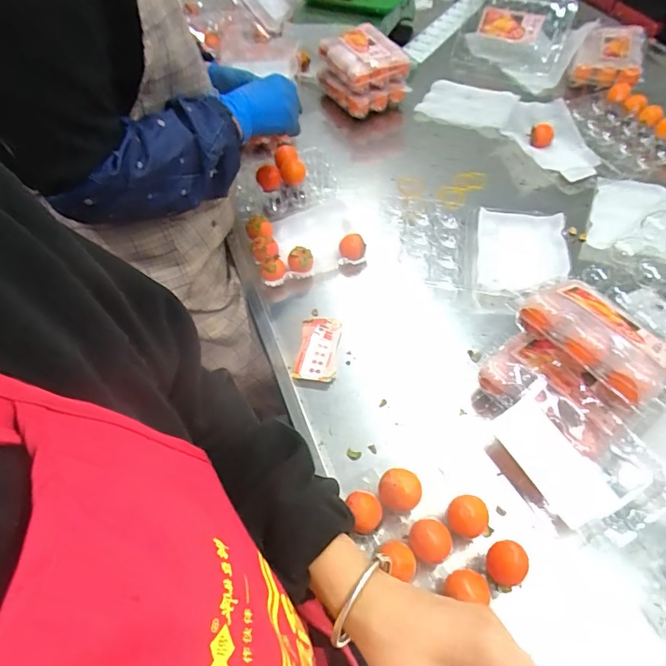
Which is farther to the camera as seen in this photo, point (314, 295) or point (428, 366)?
point (314, 295)

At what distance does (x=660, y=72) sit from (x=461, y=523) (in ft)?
3.333

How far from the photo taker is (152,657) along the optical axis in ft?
0.523

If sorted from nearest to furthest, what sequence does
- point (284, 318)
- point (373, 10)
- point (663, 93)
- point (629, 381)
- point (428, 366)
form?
point (629, 381) < point (428, 366) < point (284, 318) < point (663, 93) < point (373, 10)

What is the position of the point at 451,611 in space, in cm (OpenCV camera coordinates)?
(7.4, 17.3, 28.6)

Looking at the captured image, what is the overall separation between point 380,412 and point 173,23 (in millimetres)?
546

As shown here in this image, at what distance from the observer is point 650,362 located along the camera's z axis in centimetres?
48.9

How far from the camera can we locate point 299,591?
0.988ft

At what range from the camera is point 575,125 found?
36.58 inches

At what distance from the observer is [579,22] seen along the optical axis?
106.8 cm

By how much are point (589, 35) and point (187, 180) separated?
996mm

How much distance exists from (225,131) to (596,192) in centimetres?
64.5

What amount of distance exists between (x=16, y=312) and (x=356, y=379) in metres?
0.488

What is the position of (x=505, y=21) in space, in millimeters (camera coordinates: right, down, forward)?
(396, -717, 1057)

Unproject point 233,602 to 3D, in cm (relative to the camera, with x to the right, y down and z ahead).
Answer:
(-4.6, 12.4, 21.2)

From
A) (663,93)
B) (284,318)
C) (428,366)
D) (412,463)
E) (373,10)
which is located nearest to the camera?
(412,463)

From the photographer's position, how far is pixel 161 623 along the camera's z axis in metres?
0.168

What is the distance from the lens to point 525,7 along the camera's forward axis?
1.062 m

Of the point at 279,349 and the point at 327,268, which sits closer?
the point at 279,349

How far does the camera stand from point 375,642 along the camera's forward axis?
0.282m

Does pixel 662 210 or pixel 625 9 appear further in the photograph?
pixel 625 9

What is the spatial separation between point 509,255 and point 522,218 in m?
0.065

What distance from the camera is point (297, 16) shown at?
1040 mm
